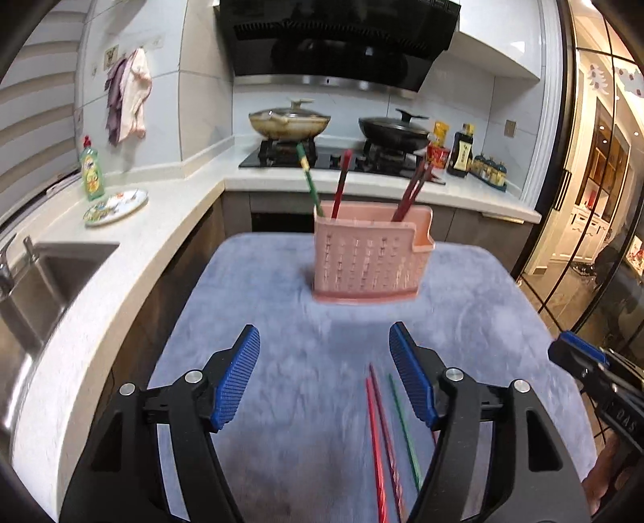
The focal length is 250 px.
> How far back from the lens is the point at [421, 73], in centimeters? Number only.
83.4
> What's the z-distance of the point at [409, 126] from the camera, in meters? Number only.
0.804
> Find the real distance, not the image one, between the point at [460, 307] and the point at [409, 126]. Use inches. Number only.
28.8
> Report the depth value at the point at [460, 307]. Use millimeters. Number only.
391
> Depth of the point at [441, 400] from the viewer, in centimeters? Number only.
6.5
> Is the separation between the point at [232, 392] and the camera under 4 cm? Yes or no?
no
